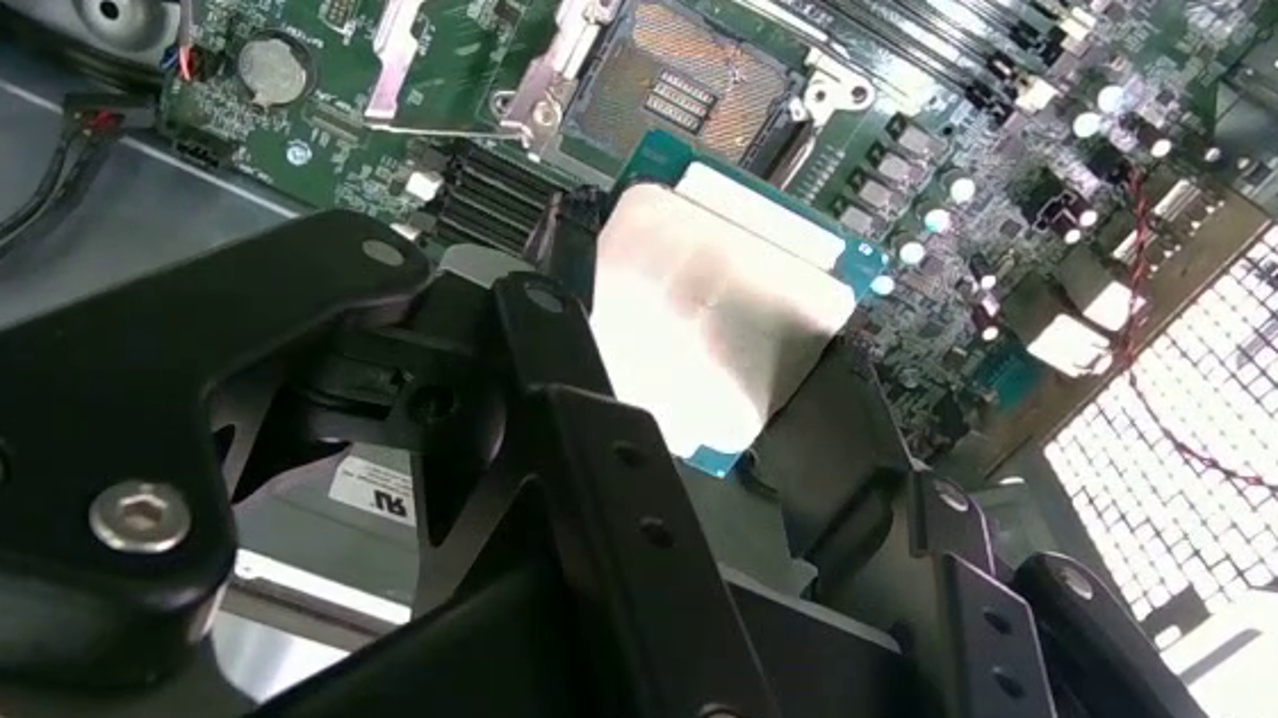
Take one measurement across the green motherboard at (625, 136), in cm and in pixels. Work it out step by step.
Actual size ~ 33.0 cm
Endpoints: (169, 136), (1208, 136)
Size in pixels = 1208 - 169 = 1039 px
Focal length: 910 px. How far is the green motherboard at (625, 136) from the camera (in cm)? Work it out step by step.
Depth = focal length * actual size / size in pixels = 910 * 33.0 / 1039 = 28.9 cm
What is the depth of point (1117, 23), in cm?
26.5
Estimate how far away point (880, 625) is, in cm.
10.5
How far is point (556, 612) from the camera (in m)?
0.078
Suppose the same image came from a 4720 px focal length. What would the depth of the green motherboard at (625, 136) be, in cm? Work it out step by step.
Depth = focal length * actual size / size in pixels = 4720 * 33.0 / 1039 = 149.9 cm
